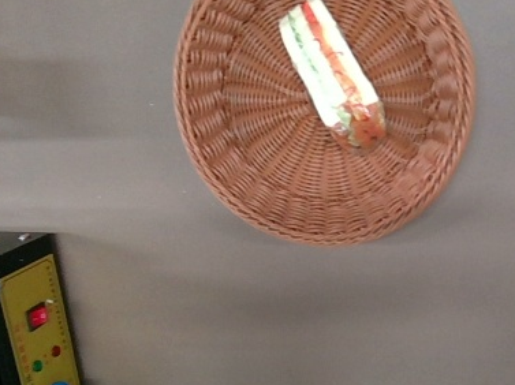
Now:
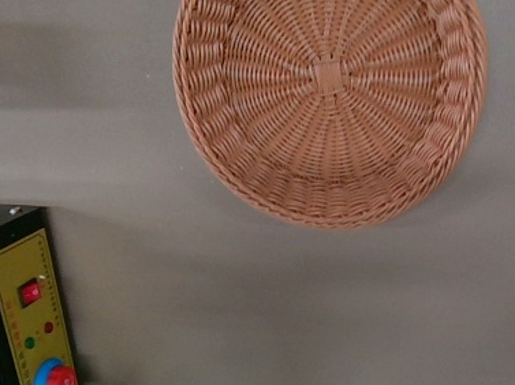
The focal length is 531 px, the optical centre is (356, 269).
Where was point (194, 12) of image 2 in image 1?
[193, 42]
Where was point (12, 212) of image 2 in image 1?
[22, 238]
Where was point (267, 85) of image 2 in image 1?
[264, 109]
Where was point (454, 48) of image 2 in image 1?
[443, 67]
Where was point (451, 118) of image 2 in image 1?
[443, 134]
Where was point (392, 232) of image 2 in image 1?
[391, 248]
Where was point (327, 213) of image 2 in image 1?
[325, 230]
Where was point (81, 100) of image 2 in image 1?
[87, 129]
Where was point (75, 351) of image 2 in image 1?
[83, 375]
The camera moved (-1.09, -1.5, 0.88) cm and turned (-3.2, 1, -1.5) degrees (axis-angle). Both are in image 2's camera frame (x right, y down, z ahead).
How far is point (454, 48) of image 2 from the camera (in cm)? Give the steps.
Same point in image 1: (443, 67)
Lens distortion: small
Corrected for the turn = (443, 67) rotated by (3.2, -1, 1.5) degrees = (441, 35)
Shift in x = 441 − 454 = -13 px
Pixels from centre = 441 − 356 = 85 px
Depth = (focal length × move right − pixels from centre × move ahead) ÷ shift = (531 × (-1.09) − 85 × 0.88) ÷ (-13) = (-578.79 − 74.8) ÷ (-13) = -653.59 ÷ (-13) = 50.3 cm
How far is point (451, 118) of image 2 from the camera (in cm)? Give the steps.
Same point in image 1: (443, 134)
Lens distortion: small
Corrected for the turn = (443, 134) rotated by (3.2, -1, 1.5) degrees = (439, 105)
Shift in y = 105 − 118 = -13 px
Pixels from centre = 105 − 269 = -164 px
Depth = (focal length × move down − pixels from centre × move ahead) ÷ shift = (531 × (-1.5) − (-164) × 0.88) ÷ (-13) = (-796.5 − (-144.32)) ÷ (-13) = -652.18 ÷ (-13) = 50.2 cm
